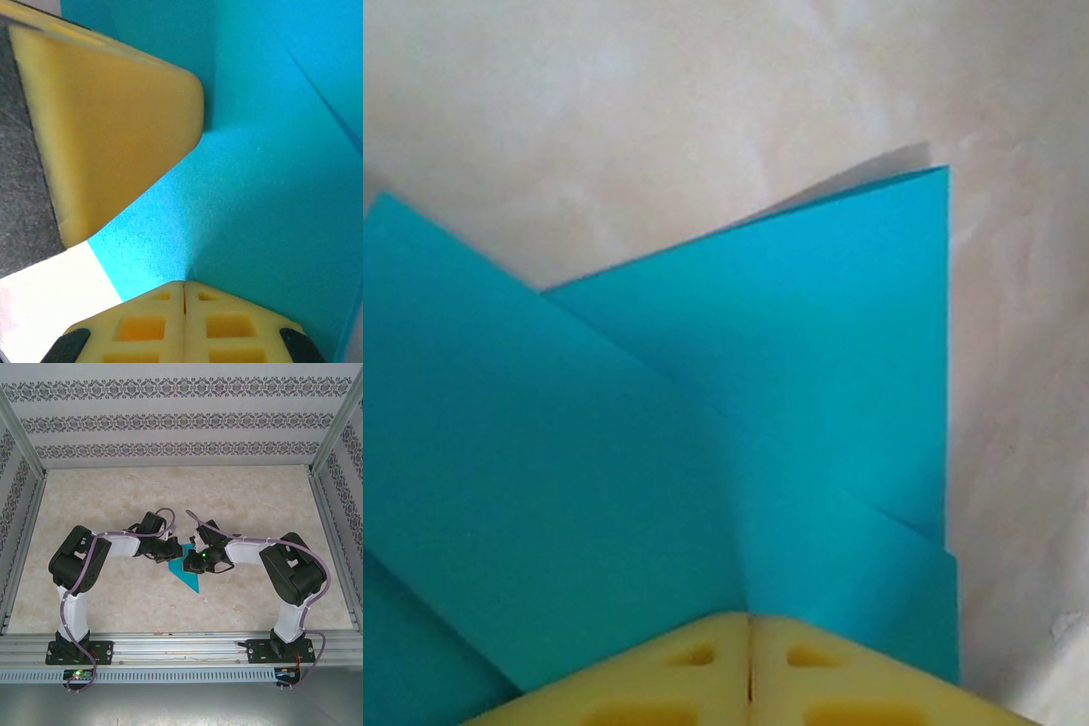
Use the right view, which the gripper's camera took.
1. How much should the claw move across and up or down to aim at the blue paper at (508, 458), in meters?
Left by 0.020 m, up by 0.036 m
2. Camera-to-blue paper at (508, 458) range, in meters?
0.066 m
